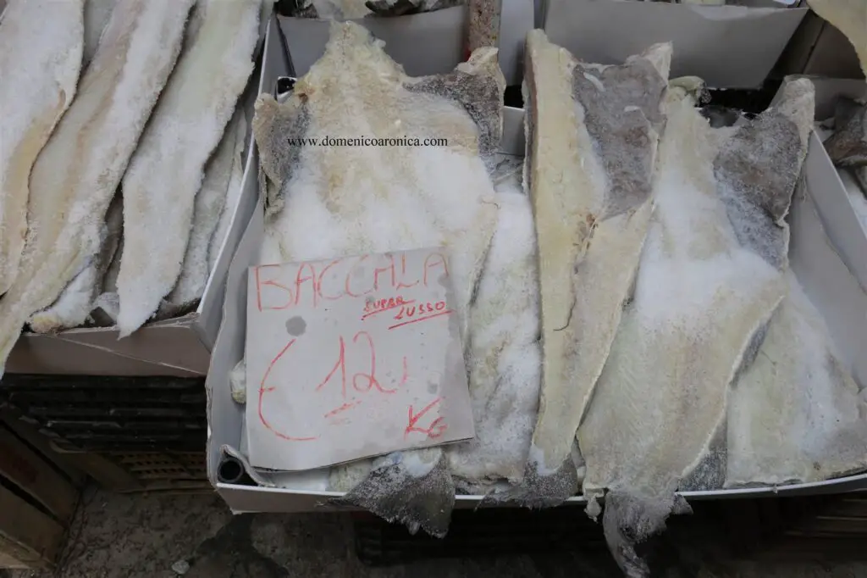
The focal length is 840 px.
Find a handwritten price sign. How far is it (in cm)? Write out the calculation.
Pixel: (354, 360)
Endpoints: (246, 408), (456, 312)
Apparent span = √((456 - 246)² + (408 - 312)²) = 231 px
Physical span ≈ 23.4 cm
Depth = focal length × physical span / apparent span = 840 × 23.4 / 231 = 85.1 cm
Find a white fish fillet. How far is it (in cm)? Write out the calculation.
Pixel: (385, 196)
Endpoints: (364, 30), (416, 526)
Apparent span = √((416 - 364)² + (526 - 30)²) = 499 px
Physical span ≈ 56.9 cm
Depth = focal length × physical span / apparent span = 840 × 56.9 / 499 = 95.8 cm
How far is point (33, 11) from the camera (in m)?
0.997
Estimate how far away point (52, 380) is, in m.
0.942
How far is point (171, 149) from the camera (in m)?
0.940
